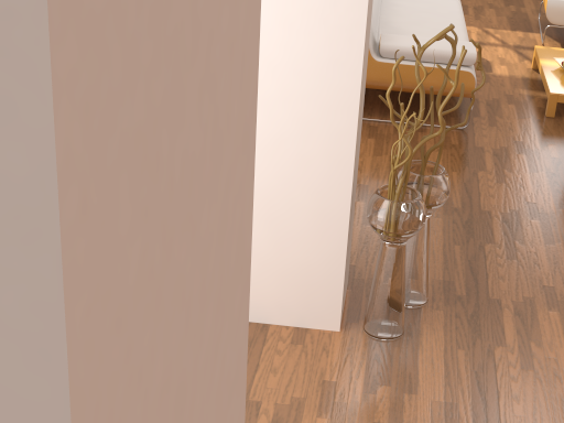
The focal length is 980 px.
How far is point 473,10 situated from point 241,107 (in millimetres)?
7379

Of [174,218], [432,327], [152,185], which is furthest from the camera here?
[432,327]

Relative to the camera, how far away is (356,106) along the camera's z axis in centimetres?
310

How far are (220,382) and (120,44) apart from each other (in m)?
0.47

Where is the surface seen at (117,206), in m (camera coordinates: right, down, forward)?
(-0.08, 0.00, 0.48)

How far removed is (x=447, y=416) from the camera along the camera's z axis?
305 cm

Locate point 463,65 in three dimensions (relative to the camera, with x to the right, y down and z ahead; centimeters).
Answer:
(99, -80, 527)

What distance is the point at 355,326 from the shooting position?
3503 mm

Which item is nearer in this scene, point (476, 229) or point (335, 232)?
point (335, 232)

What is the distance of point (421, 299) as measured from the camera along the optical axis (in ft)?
11.9

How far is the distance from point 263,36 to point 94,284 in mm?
2654

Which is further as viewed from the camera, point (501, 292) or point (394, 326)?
point (501, 292)

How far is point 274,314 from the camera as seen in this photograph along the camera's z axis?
3.48 meters

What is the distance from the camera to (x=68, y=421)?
0.44m

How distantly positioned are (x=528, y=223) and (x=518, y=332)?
95cm

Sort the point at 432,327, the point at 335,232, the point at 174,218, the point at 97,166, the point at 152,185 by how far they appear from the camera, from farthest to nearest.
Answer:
1. the point at 432,327
2. the point at 335,232
3. the point at 174,218
4. the point at 152,185
5. the point at 97,166

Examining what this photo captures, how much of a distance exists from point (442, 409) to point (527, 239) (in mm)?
1338

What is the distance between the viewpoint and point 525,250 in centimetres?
409

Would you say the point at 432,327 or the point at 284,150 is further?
the point at 432,327

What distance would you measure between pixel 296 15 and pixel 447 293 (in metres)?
1.32

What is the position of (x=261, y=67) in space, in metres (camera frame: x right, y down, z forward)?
(-0.06, -0.45, 3.09)

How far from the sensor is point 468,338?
346cm

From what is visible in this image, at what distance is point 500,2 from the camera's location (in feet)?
26.8
